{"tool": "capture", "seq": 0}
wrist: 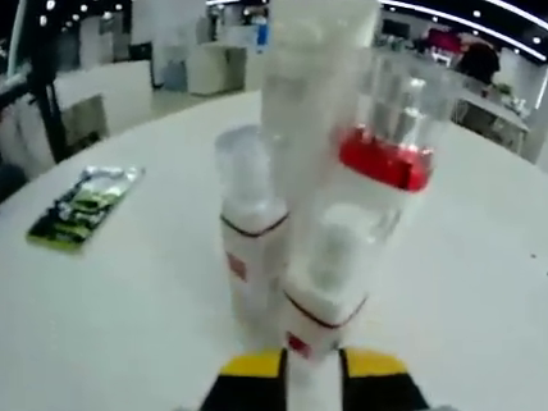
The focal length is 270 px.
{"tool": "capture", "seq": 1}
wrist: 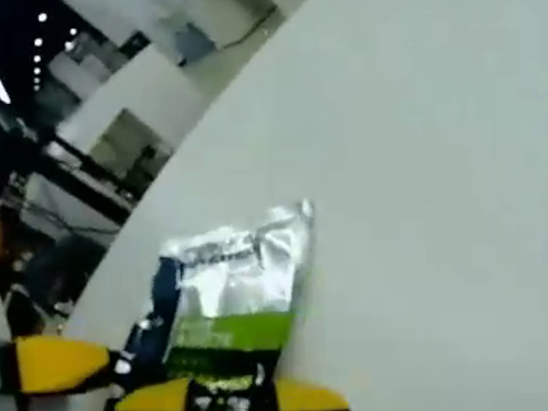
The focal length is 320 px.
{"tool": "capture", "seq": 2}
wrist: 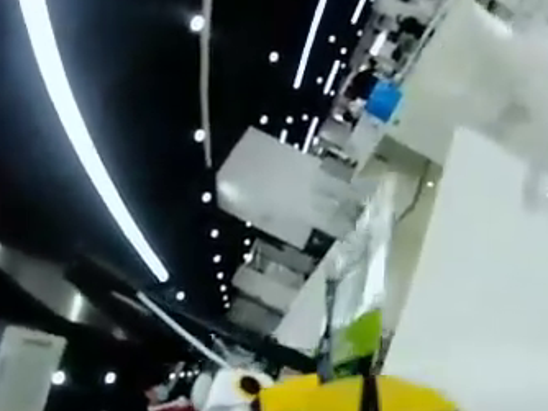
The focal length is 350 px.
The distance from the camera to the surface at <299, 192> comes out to 470.1 centimetres.
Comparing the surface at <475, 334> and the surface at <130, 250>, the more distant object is the surface at <130, 250>.
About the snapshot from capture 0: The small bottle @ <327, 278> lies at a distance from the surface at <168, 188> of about 25.8 centimetres.
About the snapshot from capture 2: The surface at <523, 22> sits 8.4 centimetres from the camera.
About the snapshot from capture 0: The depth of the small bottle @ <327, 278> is 8.4 centimetres.
